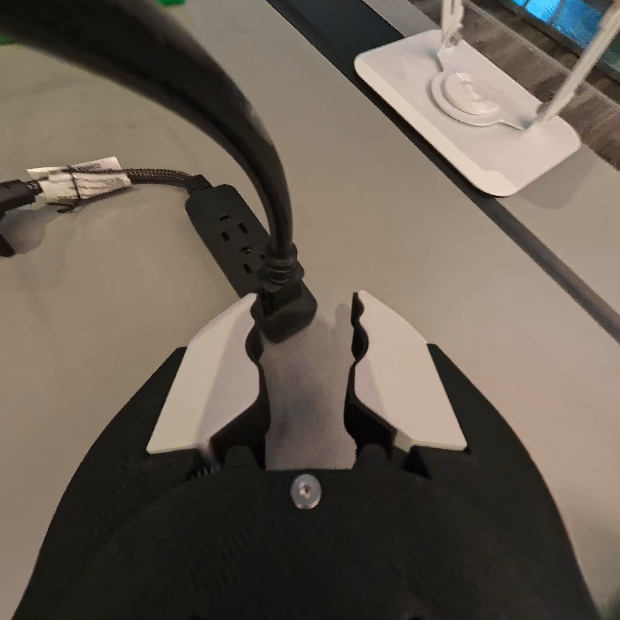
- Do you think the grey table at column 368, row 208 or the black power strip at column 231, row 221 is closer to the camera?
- the black power strip
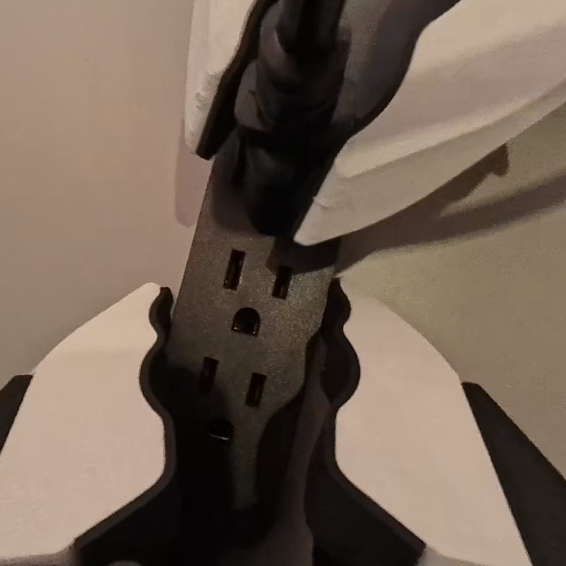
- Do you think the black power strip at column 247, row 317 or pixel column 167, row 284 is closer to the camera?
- the black power strip at column 247, row 317
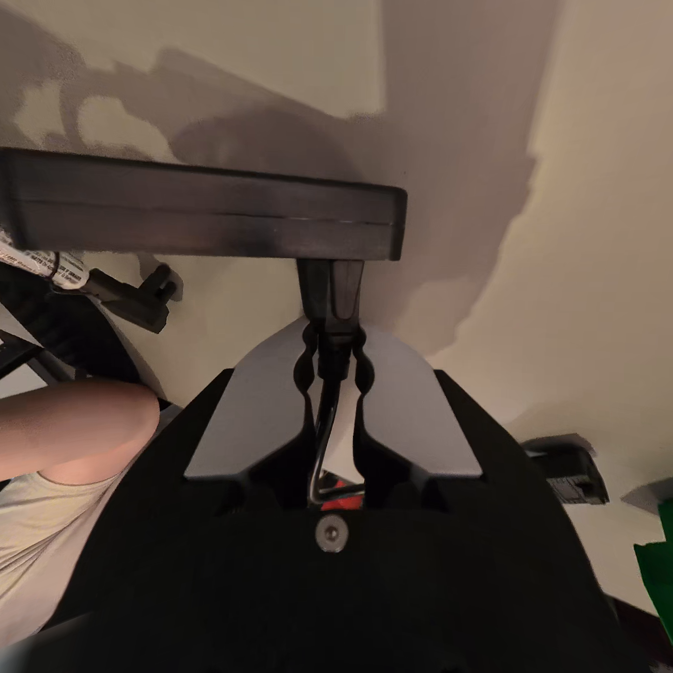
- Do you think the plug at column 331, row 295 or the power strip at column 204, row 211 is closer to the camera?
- the power strip
